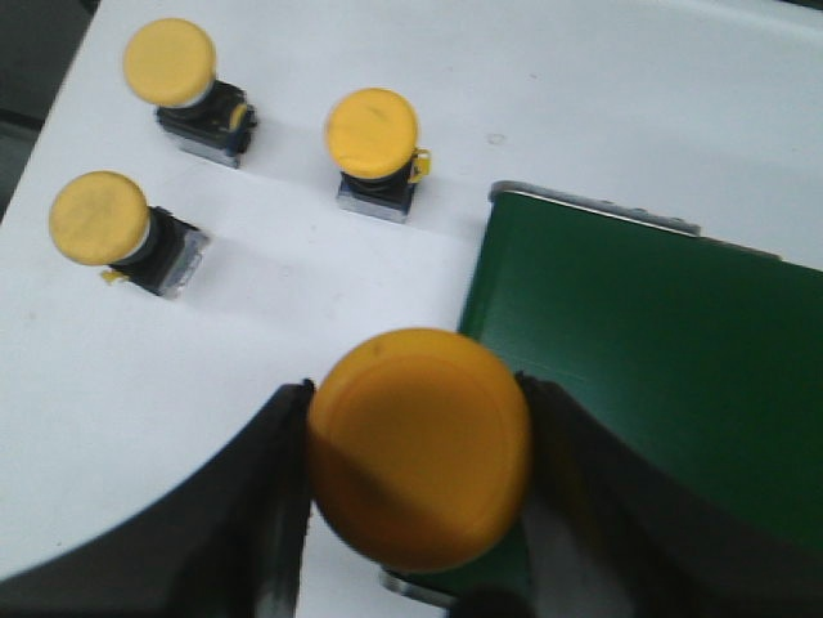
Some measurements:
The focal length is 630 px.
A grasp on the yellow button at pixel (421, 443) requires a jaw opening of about 3.8 cm.
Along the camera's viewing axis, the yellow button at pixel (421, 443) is 10.4 cm out.
